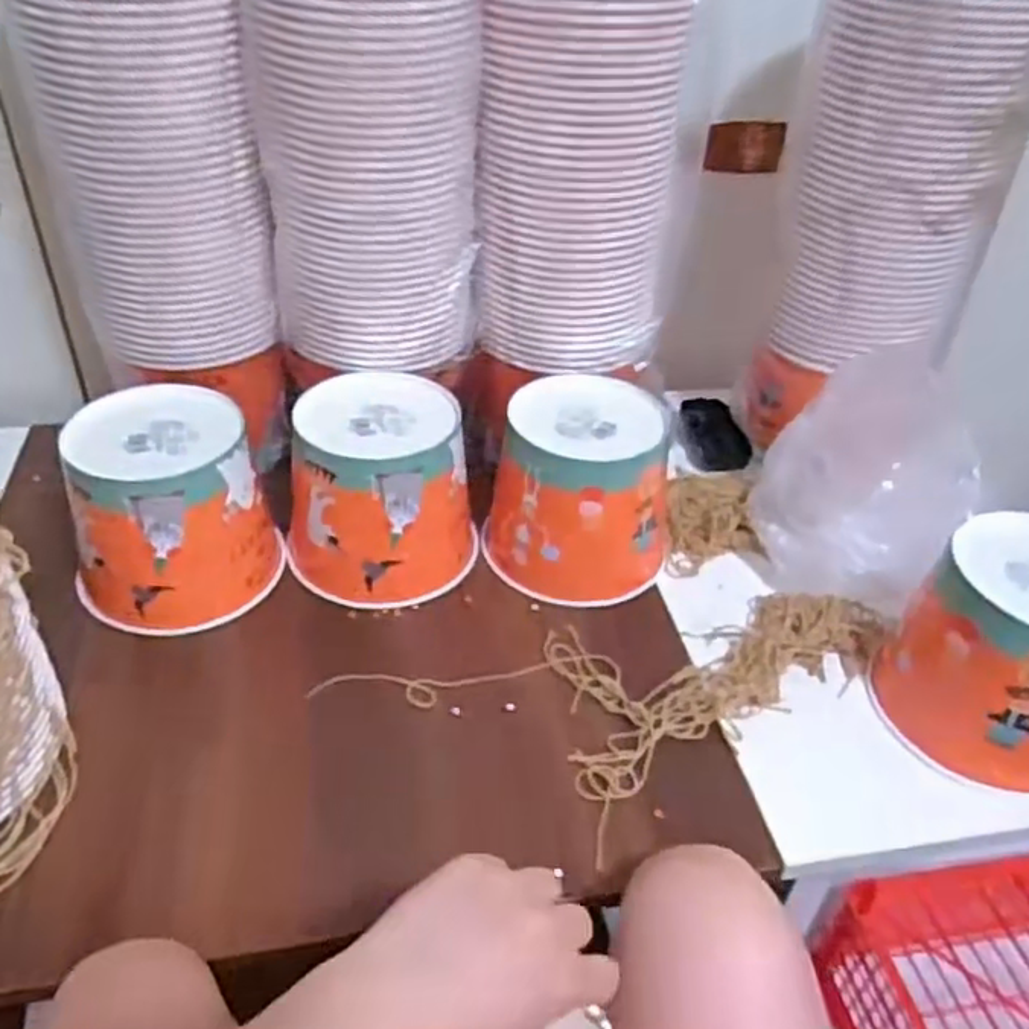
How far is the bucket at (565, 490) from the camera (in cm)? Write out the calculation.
Endpoints: (575, 374), (575, 607)
True size ≈ 19.7 cm
Size in the image = 607 - 374 = 233 px
Focal length ≈ 890 px
Distance from the camera = focal length × true size / size in the image = 890 × 19.7 / 233 = 75.2 cm
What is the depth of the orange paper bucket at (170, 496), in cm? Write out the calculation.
Endpoints: (170, 384), (170, 637)
True size ≈ 19.9 cm
Size in the image = 637 - 384 = 253 px
Distance from the camera = focal length × true size / size in the image = 890 × 19.9 / 253 = 70.0 cm
